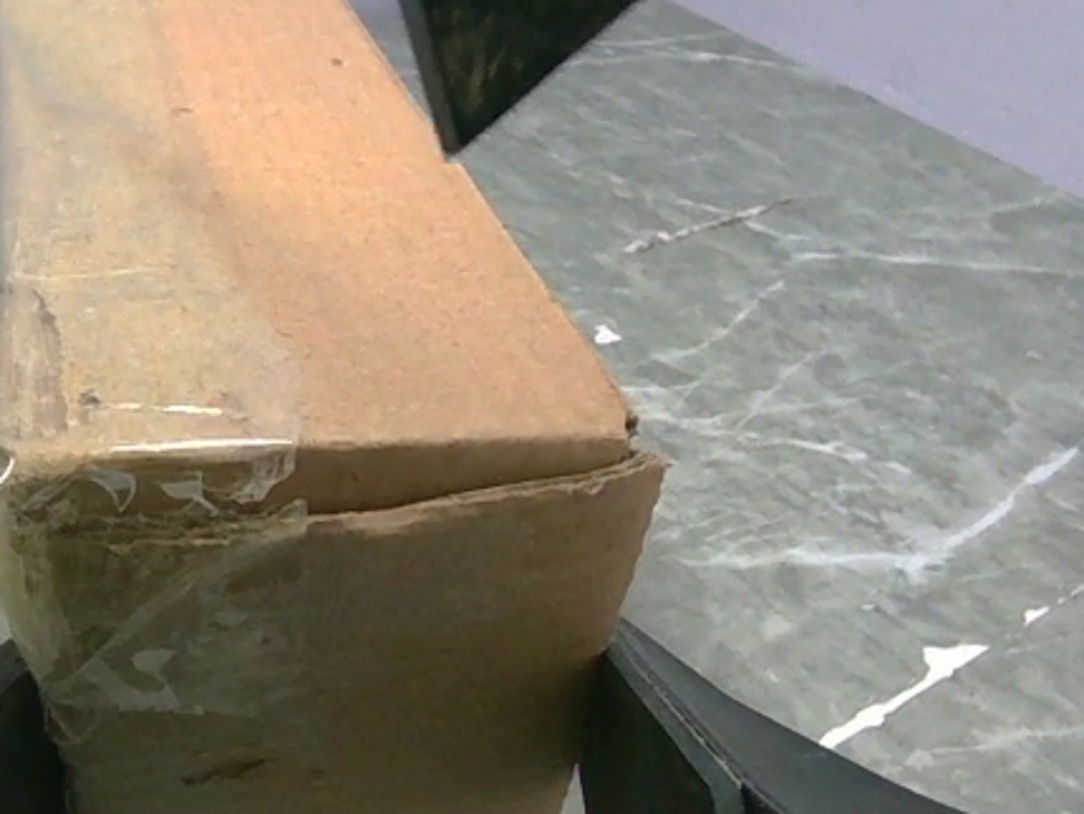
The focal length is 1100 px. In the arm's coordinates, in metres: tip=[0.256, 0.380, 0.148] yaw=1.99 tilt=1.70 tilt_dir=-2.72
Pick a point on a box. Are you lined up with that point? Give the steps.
Box: pixel (311, 520)
Spot straight below the gripper: (345, 638)
Error right in the image ≈ -0.001 m
Error up in the image ≈ -0.027 m (measured in the arm's xy plane; from this camera angle, the point appears above the landing spot)
Image right, in the arm's axes = (cos(yaw), sin(yaw)) = (cos(1.99), sin(1.99)) = (-0.407, 0.913)
Image up, in the arm's axes = (-sin(yaw), cos(yaw)) = (-0.913, -0.407)
Move = error right × image right + error up × image up = -0.001 × (-0.407, 0.913) + (-0.027) × (-0.913, -0.407) = (0.025, 0.010) m
Goal = tip + move = (0.256, 0.380) + (0.025, 0.010) = (0.281, 0.390) m
Distance to move = √(0.025² + 0.010²) = 0.027 m
Lined up (within 0.02 m)? 0.027 ≥ 0.02, so no
